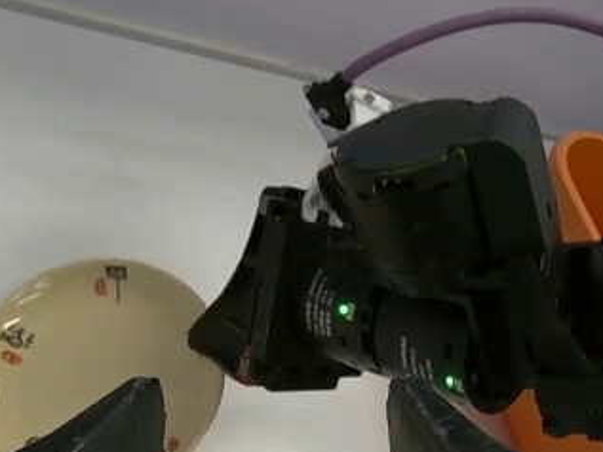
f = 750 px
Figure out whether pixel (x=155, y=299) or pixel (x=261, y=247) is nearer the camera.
Pixel (x=261, y=247).
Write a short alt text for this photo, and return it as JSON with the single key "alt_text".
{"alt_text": "A black robot arm reaches over a pale surface beside a round decorated plate."}
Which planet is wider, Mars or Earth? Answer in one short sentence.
Earth is wider, at nearly twice the diameter of Mars.
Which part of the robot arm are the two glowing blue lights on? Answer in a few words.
The lights are green, on its dark cylindrical body.
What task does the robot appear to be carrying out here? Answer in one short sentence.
It seems to be using its grippers to handle or move a plate on a table.
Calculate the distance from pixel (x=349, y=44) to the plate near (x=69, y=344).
477 millimetres.
